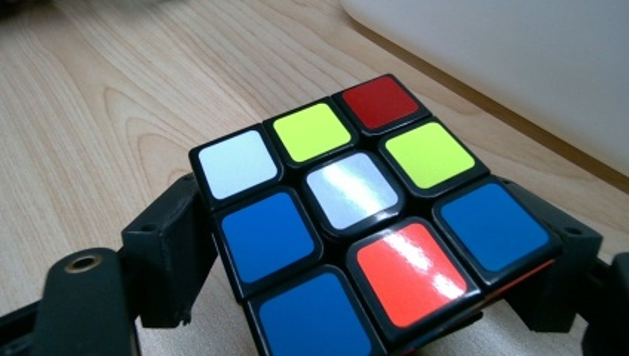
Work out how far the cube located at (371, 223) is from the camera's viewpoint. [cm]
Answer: 7.0 cm or so.
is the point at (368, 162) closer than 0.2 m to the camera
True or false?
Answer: true
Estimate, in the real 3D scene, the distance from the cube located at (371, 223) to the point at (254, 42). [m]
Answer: Around 0.158 m.
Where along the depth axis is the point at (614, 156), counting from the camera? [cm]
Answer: Estimated at 11.7 cm.
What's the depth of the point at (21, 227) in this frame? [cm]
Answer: Approximately 12.9 cm.
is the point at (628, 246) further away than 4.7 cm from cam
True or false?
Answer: true
